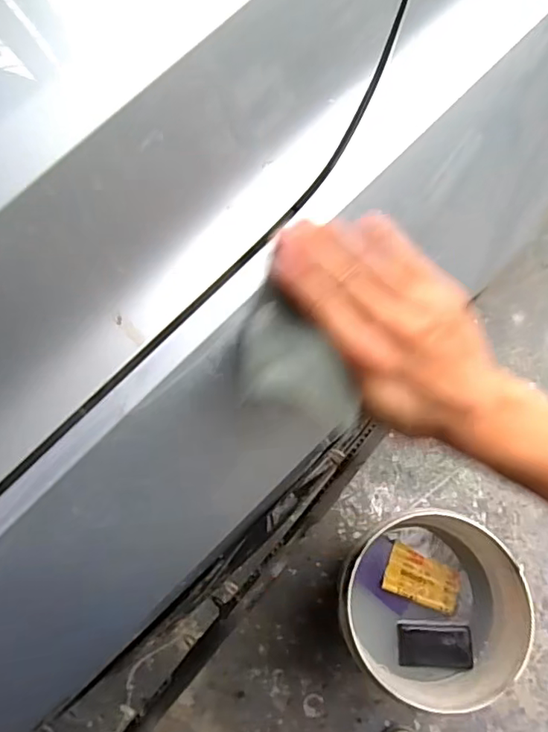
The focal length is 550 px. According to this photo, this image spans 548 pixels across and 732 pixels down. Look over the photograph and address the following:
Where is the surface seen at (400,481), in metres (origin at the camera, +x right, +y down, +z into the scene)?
(0.311, 0.282, 1.345)

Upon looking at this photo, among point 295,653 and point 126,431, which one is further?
point 295,653

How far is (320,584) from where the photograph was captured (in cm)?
128.9

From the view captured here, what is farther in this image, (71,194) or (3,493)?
(3,493)

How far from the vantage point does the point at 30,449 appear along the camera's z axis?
1.058ft

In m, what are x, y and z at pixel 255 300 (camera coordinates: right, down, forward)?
(-0.012, -0.041, 0.346)

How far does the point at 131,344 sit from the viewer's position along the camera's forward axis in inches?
13.30

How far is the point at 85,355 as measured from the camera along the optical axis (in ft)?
1.064

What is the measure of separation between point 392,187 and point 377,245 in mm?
293

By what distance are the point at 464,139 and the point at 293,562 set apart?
1.023 m

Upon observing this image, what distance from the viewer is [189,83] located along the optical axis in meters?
0.293

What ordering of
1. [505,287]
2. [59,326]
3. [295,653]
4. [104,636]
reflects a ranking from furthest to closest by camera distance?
[505,287] → [295,653] → [104,636] → [59,326]

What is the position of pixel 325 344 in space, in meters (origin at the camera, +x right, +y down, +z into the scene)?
(0.031, -0.013, 0.329)

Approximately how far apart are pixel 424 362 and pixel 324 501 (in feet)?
0.700

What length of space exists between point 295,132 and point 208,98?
0.207 ft

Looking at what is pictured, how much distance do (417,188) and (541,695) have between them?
1184mm

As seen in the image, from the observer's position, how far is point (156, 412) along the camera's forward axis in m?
0.345

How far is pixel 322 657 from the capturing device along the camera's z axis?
4.079 feet

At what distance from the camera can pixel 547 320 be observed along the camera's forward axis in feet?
4.766

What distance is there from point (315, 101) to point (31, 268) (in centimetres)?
19.9

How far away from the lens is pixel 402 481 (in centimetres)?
134.5

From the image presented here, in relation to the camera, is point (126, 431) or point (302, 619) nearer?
point (126, 431)

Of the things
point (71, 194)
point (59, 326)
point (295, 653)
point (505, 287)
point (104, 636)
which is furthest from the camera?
point (505, 287)
